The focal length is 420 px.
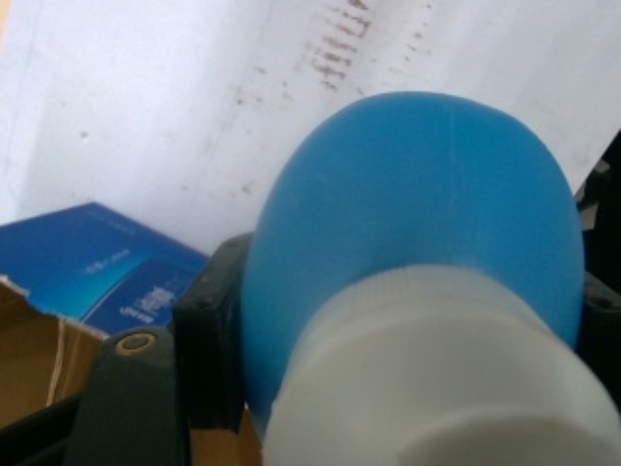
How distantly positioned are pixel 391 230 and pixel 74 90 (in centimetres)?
40.7

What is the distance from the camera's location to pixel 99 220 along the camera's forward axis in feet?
1.262

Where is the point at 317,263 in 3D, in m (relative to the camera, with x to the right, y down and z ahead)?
(0.001, 0.005, 0.074)

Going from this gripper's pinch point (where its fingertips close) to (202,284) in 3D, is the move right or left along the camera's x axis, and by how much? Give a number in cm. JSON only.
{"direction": "left", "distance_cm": 3.9}

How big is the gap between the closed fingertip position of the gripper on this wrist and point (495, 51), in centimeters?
29.7

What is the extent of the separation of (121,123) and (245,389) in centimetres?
36.7

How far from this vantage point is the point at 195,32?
0.359 metres

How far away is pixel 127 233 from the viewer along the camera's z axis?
382 millimetres

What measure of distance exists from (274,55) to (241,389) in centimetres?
32.5

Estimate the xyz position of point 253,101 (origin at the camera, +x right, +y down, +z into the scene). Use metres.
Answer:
(-0.049, -0.113, 0.367)

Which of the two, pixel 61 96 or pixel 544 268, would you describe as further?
pixel 61 96

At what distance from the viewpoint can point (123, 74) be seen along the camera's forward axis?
0.377 m

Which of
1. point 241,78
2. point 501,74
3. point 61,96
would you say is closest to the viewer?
point 501,74

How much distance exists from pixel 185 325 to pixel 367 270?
34mm

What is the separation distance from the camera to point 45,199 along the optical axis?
42.0cm

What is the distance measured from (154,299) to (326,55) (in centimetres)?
23.5

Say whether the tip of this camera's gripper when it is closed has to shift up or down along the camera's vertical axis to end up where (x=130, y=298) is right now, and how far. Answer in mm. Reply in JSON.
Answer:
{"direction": "down", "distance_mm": 38}

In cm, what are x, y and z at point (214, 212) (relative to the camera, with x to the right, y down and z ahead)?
(-8.9, -1.9, 40.0)

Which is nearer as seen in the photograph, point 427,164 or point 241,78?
point 427,164

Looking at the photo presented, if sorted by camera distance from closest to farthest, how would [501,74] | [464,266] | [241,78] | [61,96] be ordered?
[464,266] < [501,74] < [241,78] < [61,96]

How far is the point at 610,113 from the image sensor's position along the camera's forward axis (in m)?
0.329

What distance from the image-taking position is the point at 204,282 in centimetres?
8.6

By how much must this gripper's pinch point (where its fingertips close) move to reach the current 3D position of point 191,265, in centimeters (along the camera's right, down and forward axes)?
(-12.2, 2.1, 26.8)

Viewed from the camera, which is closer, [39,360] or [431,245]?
[431,245]

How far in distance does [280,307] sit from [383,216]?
2.5 centimetres

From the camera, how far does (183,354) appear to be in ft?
0.256

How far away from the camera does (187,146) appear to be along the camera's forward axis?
0.386 meters
